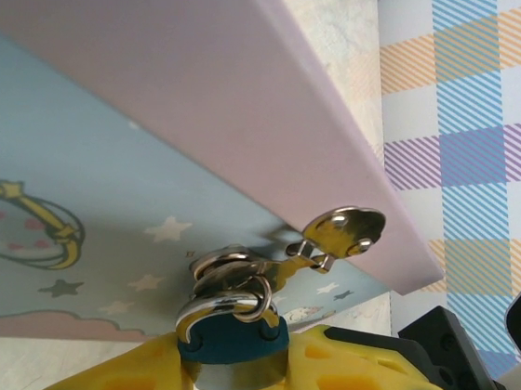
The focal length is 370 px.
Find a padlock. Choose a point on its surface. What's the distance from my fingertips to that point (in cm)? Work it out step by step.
Where the fingertips would meet: pixel (236, 355), depth ≈ 9.3 cm
Padlock: pixel (232, 331), depth ≈ 7.9 cm
Forward = object depth - fingertip depth = 7.9 - 9.3 = -1.4 cm
Right of the fingertips ≈ -0.1 cm
Down from the fingertips ≈ -1.0 cm
Straight-line distance = sqrt(forward^2 + right^2 + down^2) = sqrt((-1.4)^2 + (-0.1)^2 + (-1.0)^2) = 1.7 cm
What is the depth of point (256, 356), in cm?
7.6
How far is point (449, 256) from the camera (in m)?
0.598
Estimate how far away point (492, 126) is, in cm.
56.8
